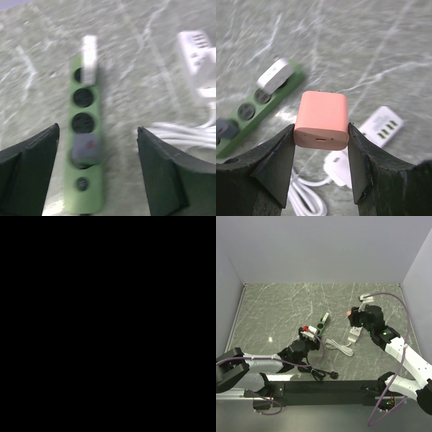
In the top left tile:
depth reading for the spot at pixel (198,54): 12.4 inches
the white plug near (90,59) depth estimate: 9.2 inches
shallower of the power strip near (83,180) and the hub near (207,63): The power strip
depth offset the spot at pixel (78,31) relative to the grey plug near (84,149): 8.3 inches
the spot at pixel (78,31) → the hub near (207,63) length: 11.2 inches
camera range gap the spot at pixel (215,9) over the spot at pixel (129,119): 6.0 inches
